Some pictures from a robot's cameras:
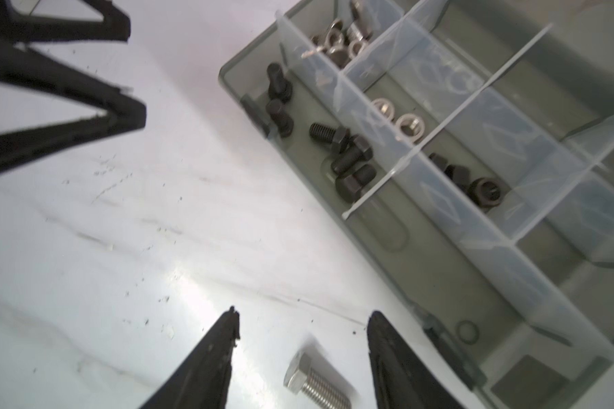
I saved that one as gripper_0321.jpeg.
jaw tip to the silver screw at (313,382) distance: 10.4 centimeters
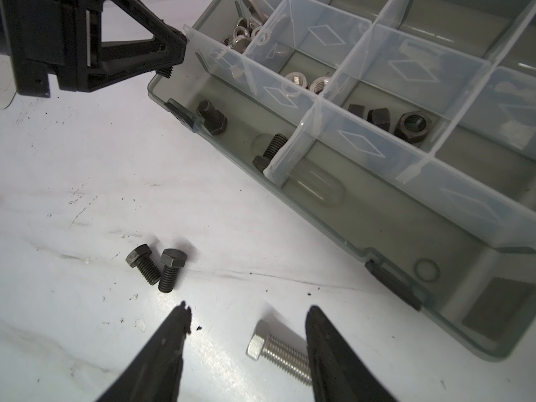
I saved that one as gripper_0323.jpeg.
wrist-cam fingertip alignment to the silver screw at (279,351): Right 2.6 centimeters; down 8.1 centimeters
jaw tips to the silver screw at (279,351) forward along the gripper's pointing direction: 3.3 centimeters
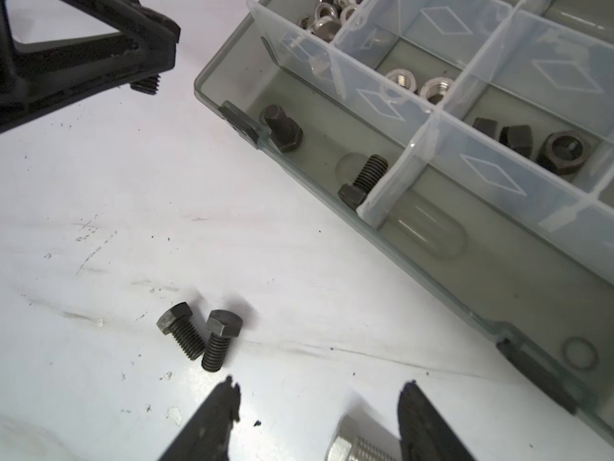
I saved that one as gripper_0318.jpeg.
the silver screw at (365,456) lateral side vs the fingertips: Right
